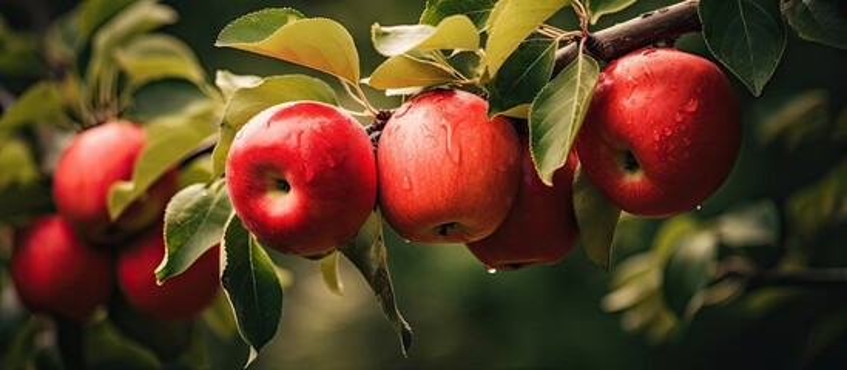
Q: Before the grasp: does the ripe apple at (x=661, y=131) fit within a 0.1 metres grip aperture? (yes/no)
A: Yes.
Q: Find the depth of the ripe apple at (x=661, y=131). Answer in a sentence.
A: The camera is 0.724 metres from the ripe apple at (x=661, y=131).
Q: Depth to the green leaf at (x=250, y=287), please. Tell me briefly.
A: Roughly 0.797 metres from the viewpoint.
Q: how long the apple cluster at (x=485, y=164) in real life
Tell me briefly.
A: Estimated 0.235 metres.
